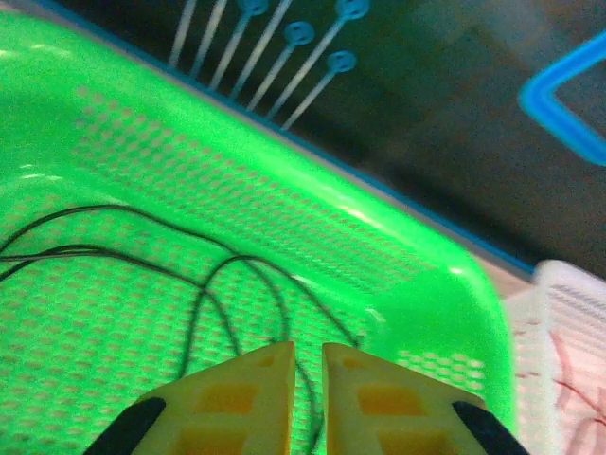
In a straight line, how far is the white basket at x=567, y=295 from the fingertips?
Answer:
0.348 meters
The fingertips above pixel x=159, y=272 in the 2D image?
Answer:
no
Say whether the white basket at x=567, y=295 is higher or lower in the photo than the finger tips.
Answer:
higher
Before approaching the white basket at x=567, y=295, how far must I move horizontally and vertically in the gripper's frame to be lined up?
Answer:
right 0.241 meters and down 0.138 meters
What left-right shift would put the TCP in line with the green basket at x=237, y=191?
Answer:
left 0.045 meters
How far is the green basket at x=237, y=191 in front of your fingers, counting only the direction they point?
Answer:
0.145 meters
